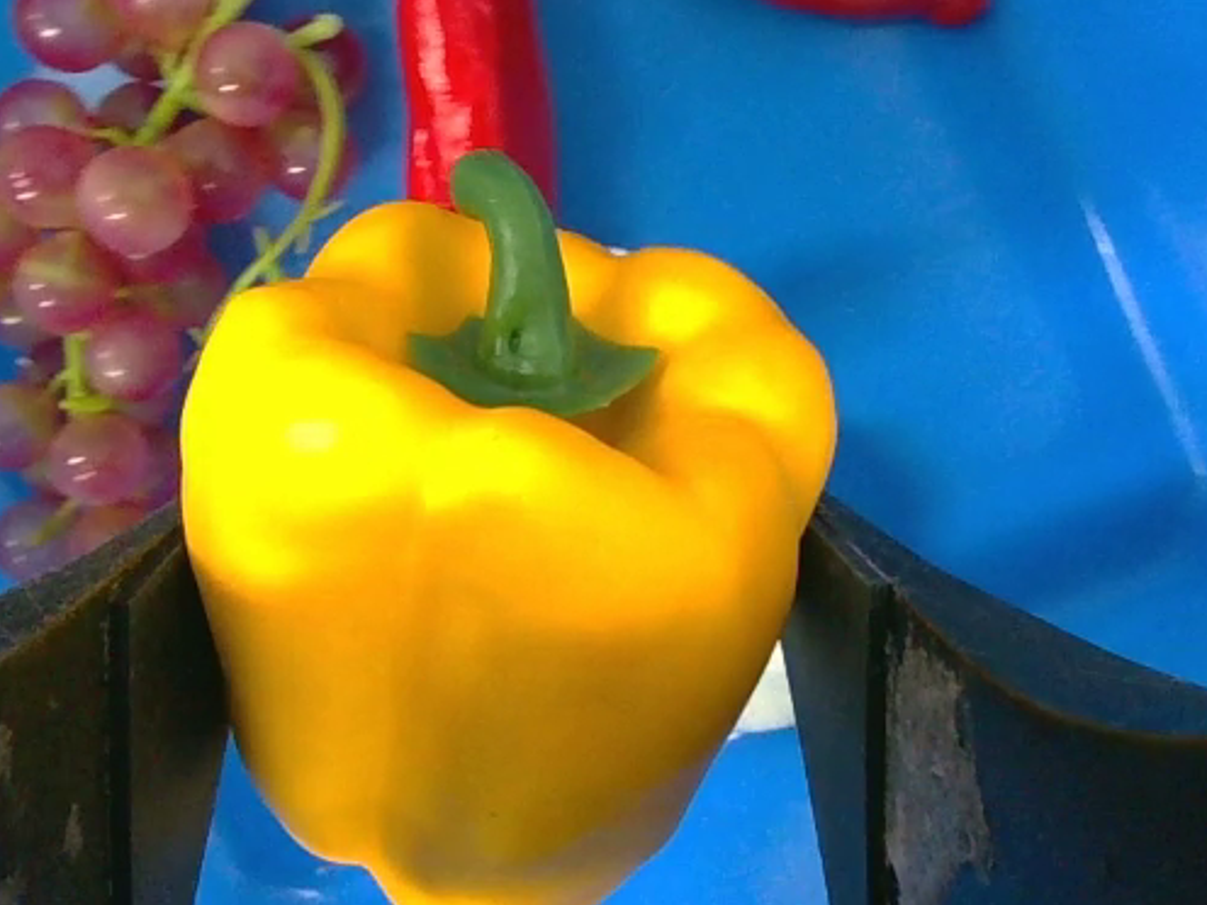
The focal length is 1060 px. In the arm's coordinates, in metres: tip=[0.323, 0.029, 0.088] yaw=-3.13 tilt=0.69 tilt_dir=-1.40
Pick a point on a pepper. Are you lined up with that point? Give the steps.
Pepper: at (509, 429)
Going straight down, the gripper lands at: (521, 507)
Offset right in the picture ≈ 0.007 m
Offset up in the picture ≈ 0.023 m
Picture right, in the arm's axes = (cos(yaw), sin(yaw)) = (cos(-3.13), sin(-3.13)) = (-1.000, -0.012)
Picture up, in the arm's axes = (-sin(yaw), cos(yaw)) = (0.012, -1.000)
Move = offset right × picture right + offset up × picture up = 0.007 × (-1.000, -0.012) + 0.023 × (0.012, -1.000) = (-0.007, -0.023) m
Target = tip + move = (0.323, 0.029) + (-0.007, -0.023) = (0.316, 0.006) m
Distance to move = √((-0.007)² + (-0.023)²) = 0.024 m
Lined up (within 0.02 m)? 0.024 ≥ 0.02, so no
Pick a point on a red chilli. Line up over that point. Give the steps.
Red chilli: at (475, 69)
Going straight down, the gripper lands at: (521, 507)
Offset right in the picture ≈ -0.017 m
Offset up in the picture ≈ 0.064 m
Picture right, in the arm's axes = (cos(yaw), sin(yaw)) = (cos(-3.13), sin(-3.13)) = (-1.000, -0.012)
Picture up, in the arm's axes = (-sin(yaw), cos(yaw)) = (0.012, -1.000)
Move = offset right × picture right + offset up × picture up = -0.017 × (-1.000, -0.012) + 0.064 × (0.012, -1.000) = (0.018, -0.064) m
Target = tip + move = (0.323, 0.029) + (0.018, -0.064) = (0.341, -0.035) m
Distance to move = √(0.018² + (-0.064)²) = 0.066 m
Lined up already (within 0.02 m)? 0.066 ≥ 0.02, so no
